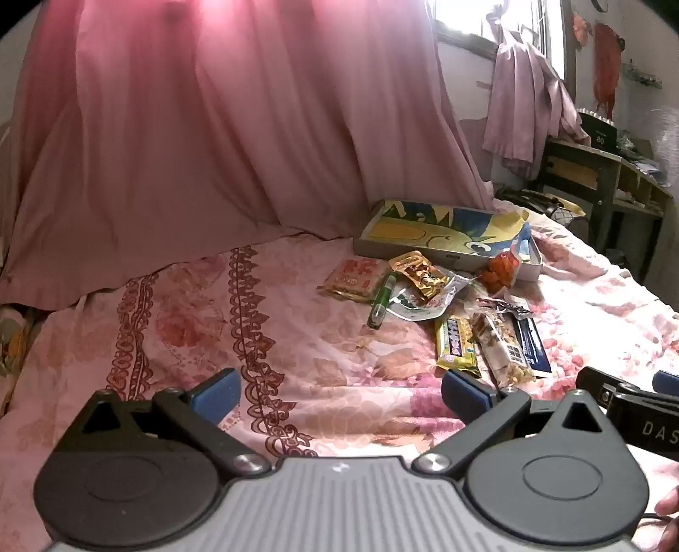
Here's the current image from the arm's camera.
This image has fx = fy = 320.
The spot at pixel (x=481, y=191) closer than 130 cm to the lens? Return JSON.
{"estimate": true}

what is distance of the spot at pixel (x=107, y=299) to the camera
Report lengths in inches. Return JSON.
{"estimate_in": 15.2}

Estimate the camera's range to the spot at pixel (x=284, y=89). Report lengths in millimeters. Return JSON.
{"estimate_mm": 548}

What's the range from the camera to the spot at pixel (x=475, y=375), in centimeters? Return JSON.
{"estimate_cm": 32.6}

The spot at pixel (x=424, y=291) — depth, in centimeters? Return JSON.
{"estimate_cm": 44.9}

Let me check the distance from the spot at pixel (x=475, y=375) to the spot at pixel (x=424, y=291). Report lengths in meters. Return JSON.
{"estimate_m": 0.159}

